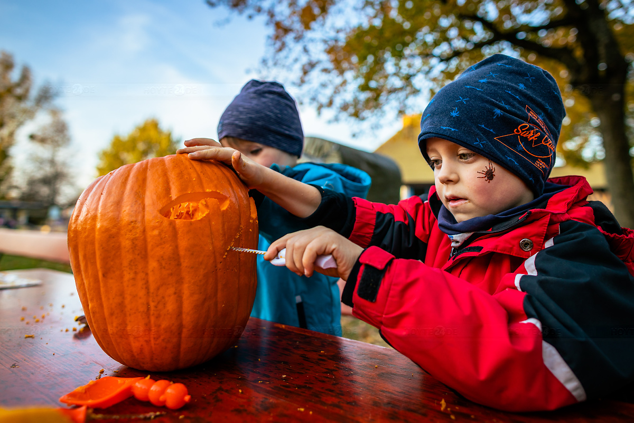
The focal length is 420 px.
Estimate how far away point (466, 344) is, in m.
0.455
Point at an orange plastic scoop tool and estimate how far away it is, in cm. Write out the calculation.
Position in the image: (101, 392)
Edge pixels: (59, 401), (142, 378)
Apparent size = √((142 - 59)² + (401 - 378)²) = 86 px
Actual size ≈ 9.8 cm
Distance = focal length × actual size / apparent size = 420 × 9.8 / 86 = 47.9 cm
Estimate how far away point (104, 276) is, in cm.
55.1
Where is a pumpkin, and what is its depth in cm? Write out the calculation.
Position in the image: (165, 261)
Edge pixels: (159, 371), (168, 156)
Apparent size = √((168 - 159)² + (371 - 156)²) = 215 px
Actual size ≈ 28.7 cm
Distance = focal length × actual size / apparent size = 420 × 28.7 / 215 = 56.1 cm
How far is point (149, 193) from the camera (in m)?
0.567
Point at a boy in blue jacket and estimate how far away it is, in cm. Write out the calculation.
Position in the image: (280, 152)
Edge pixels: (259, 82), (310, 328)
Apparent size = √((310 - 259)² + (328 - 82)²) = 251 px
Actual size ≈ 56.6 cm
Distance = focal length × actual size / apparent size = 420 × 56.6 / 251 = 94.7 cm
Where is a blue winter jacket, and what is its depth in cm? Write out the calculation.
Position in the image: (288, 284)
Edge pixels: (289, 325), (319, 164)
Apparent size = √((319 - 289)² + (325 - 164)²) = 164 px
Actual size ≈ 36.8 cm
Distance = focal length × actual size / apparent size = 420 × 36.8 / 164 = 94.2 cm
